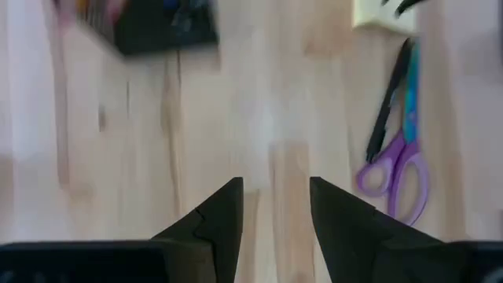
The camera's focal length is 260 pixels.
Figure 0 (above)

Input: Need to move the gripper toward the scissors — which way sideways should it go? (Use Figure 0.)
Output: right
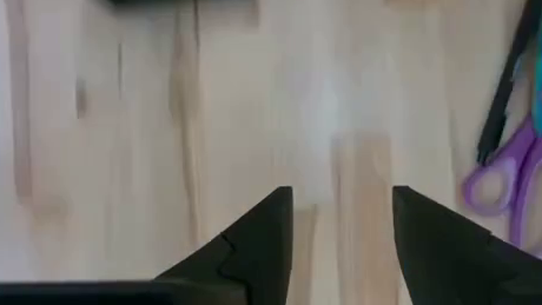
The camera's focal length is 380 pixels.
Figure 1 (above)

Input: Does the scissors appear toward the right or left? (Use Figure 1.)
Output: right
